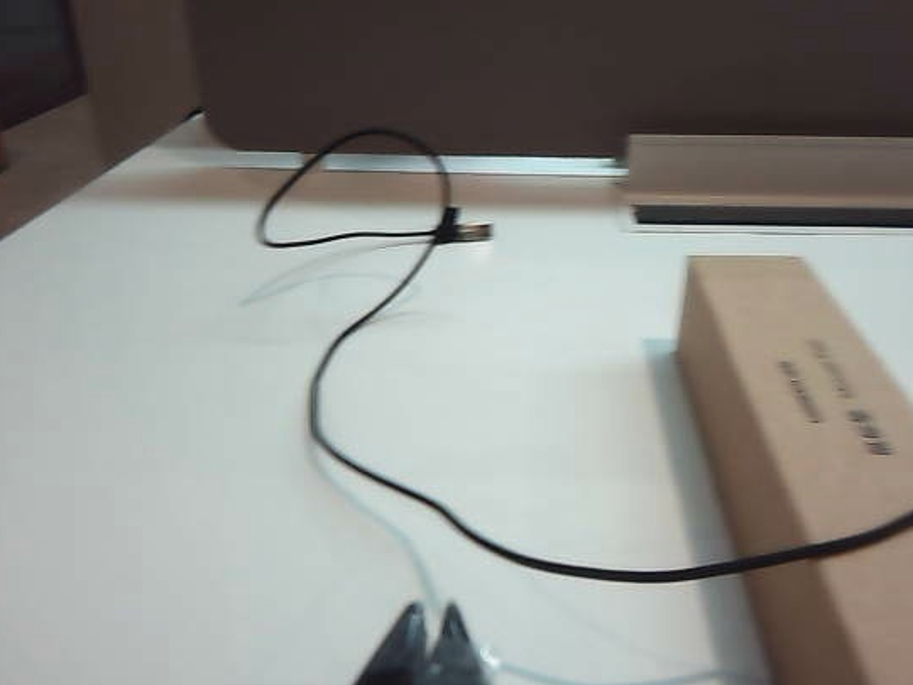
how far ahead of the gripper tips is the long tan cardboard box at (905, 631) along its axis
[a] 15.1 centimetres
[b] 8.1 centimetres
[b]
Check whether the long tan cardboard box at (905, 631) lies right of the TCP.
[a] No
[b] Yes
[b]
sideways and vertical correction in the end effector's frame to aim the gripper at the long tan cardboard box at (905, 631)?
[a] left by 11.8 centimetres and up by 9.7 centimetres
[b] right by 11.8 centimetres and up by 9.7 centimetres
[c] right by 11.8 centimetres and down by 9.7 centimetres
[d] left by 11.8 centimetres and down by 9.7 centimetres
[c]
